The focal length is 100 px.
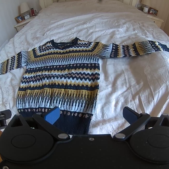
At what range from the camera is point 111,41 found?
0.535 meters

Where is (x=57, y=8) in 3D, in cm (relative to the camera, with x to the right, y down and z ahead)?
(-41.8, -110.1, 106.2)

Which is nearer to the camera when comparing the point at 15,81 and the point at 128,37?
the point at 15,81

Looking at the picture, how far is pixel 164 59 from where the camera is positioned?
1.037 feet

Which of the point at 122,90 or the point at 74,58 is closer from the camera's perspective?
the point at 122,90

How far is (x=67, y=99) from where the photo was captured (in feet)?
1.174

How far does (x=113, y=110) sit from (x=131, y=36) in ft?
1.780

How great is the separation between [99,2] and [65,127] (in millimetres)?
1584

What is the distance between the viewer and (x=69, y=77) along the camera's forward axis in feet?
1.295

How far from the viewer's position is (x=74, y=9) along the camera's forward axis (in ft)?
3.332

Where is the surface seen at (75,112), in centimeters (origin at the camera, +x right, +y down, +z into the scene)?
(-3.4, 10.1, 33.8)

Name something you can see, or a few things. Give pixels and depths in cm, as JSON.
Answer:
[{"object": "bed", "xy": [136, 80], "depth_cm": 35.5}]

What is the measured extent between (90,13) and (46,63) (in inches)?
34.19

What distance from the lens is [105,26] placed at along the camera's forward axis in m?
0.658

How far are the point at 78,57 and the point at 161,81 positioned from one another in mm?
398

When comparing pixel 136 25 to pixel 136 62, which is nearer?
pixel 136 62

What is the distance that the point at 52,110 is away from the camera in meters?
0.114

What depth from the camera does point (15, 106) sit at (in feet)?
1.164
